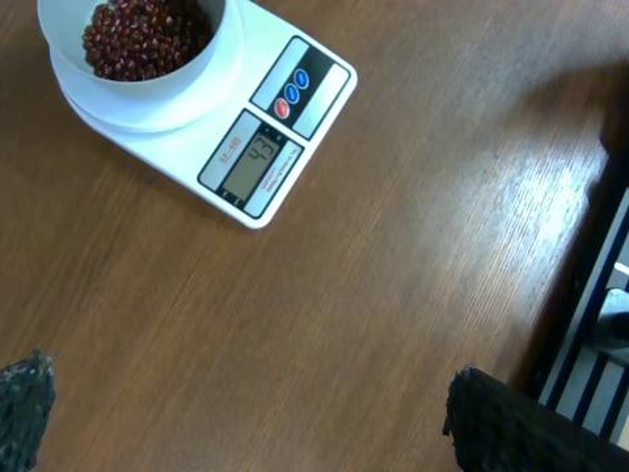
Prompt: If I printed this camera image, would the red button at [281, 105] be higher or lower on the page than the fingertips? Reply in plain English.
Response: The red button at [281, 105] is higher in the camera image.

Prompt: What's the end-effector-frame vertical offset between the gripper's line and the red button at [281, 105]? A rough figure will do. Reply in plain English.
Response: 19 mm up relative to the gripper axis.

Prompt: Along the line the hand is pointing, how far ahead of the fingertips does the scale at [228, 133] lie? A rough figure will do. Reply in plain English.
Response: That'd be 252 mm.

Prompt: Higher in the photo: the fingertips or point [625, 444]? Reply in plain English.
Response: The fingertips are higher in the photo.

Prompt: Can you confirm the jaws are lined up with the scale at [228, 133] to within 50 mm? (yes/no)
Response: yes

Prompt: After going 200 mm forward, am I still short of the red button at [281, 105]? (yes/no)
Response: yes

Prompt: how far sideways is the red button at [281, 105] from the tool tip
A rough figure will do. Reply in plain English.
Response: 18 mm right to line up with the red button at [281, 105].

